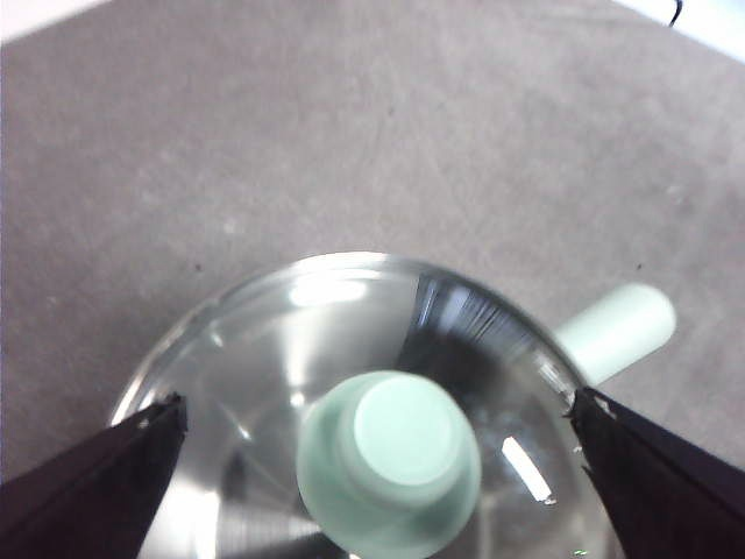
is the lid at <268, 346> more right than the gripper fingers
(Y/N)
N

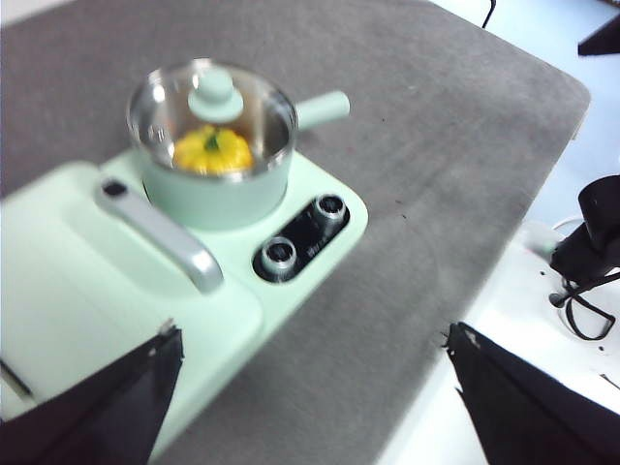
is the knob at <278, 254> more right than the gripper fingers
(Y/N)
N

